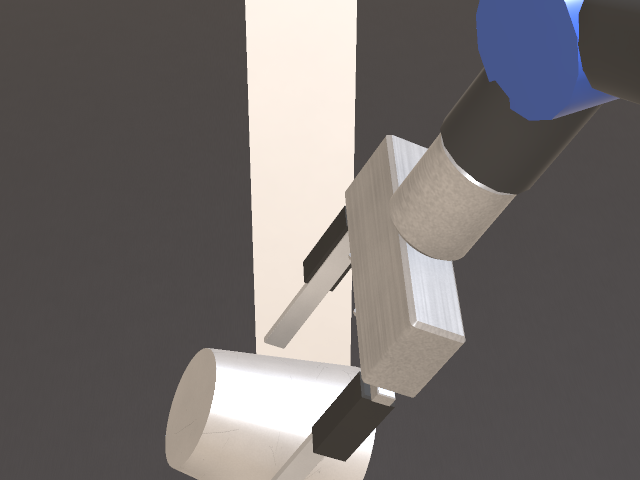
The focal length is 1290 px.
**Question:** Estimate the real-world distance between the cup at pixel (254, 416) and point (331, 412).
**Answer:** Roughly 6.1 cm.

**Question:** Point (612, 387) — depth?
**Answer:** Roughly 222.2 cm.

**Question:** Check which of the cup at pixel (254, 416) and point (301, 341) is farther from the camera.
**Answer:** Point (301, 341).

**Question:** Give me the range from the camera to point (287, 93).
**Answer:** Roughly 115.2 cm.

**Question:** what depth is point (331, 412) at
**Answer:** Roughly 56.0 cm.

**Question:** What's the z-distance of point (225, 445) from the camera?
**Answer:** Roughly 60.7 cm.

